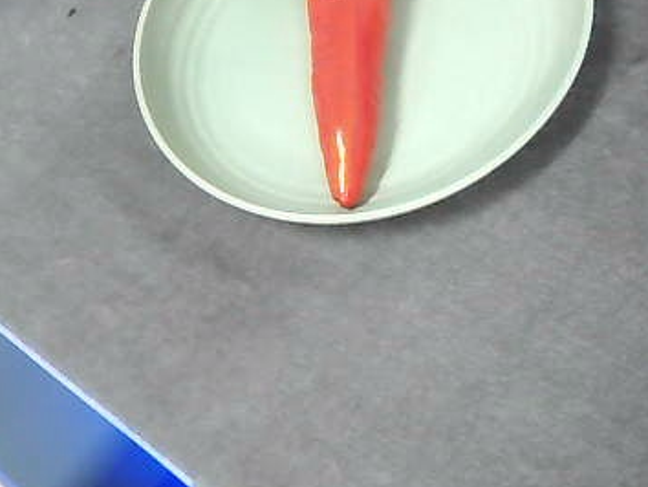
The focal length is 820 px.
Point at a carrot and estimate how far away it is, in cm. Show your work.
Position in the image: (348, 43)
Opposite edges: (310, 61), (383, 61)
Size in pixels = 383 − 310 = 73 px
Physical size ≈ 3.1 cm
Distance from the camera = focal length × physical size ÷ size in pixels = 820 × 3.1 ÷ 73 = 34.8 cm
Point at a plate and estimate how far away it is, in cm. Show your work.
Position in the image: (476, 43)
Opposite edges: (132, 69), (579, 69)
Size in pixels = 579 − 132 = 447 px
Physical size ≈ 19.2 cm
Distance from the camera = focal length × physical size ÷ size in pixels = 820 × 19.2 ÷ 447 = 35.2 cm
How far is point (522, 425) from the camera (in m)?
0.31
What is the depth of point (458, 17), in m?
0.37
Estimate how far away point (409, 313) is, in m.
0.34
